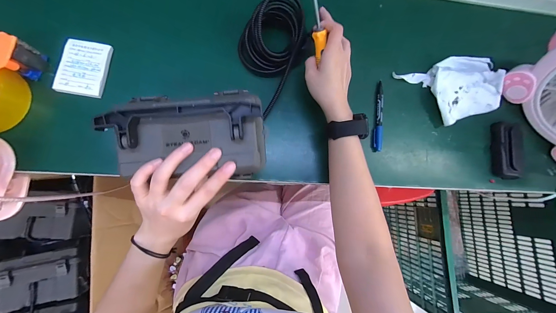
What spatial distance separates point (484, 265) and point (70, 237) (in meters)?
1.438

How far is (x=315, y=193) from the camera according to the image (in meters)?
0.551

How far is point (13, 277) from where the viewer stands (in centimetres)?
51.2

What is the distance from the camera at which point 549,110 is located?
0.458m

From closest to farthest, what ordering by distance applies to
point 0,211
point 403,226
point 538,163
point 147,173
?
1. point 147,173
2. point 0,211
3. point 538,163
4. point 403,226

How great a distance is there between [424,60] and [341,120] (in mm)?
267

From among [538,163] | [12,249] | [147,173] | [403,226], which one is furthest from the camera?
[403,226]

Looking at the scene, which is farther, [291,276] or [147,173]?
[291,276]

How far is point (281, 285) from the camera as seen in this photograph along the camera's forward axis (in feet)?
1.341

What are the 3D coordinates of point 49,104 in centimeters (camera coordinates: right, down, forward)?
(-37.3, -8.4, 38.3)

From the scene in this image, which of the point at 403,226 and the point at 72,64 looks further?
the point at 403,226

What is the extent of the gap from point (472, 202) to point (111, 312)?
1.318 meters

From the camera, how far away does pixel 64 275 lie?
52.3cm

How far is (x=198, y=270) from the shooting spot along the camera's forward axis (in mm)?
443

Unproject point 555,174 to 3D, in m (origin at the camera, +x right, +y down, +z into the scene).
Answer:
(0.536, 0.034, 0.453)

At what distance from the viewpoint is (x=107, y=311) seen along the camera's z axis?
303mm

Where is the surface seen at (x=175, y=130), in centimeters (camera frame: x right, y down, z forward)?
(-11.8, -3.0, 26.9)

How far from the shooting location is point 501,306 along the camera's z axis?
2.671 ft

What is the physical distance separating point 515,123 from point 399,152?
0.768 feet

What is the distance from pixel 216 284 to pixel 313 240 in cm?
21.3

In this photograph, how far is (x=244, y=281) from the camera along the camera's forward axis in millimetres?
404

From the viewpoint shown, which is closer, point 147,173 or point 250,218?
point 147,173

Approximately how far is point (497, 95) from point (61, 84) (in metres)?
0.753
